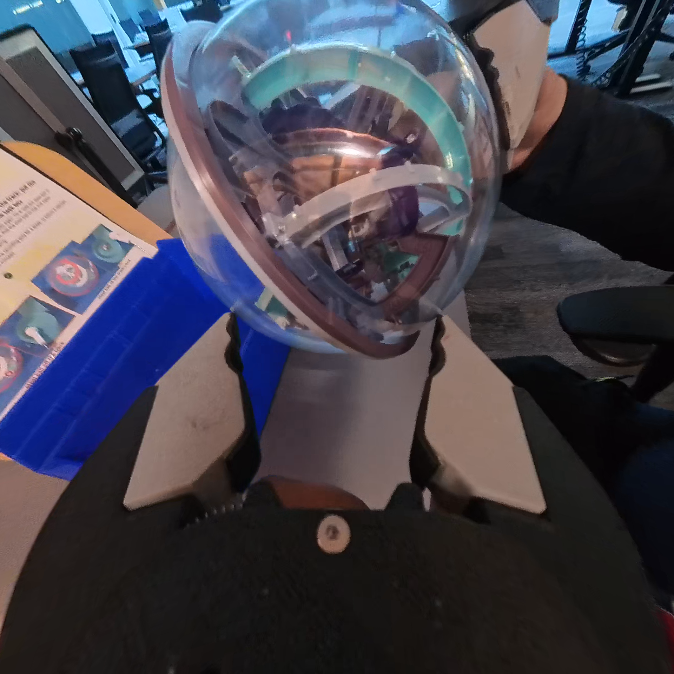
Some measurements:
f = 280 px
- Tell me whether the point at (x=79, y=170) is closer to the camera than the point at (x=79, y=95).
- yes
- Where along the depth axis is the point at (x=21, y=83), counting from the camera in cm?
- Approximately 58.3 cm.
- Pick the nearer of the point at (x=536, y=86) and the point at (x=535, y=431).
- The point at (x=535, y=431) is closer.
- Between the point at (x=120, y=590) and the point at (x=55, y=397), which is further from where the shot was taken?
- It's the point at (x=55, y=397).
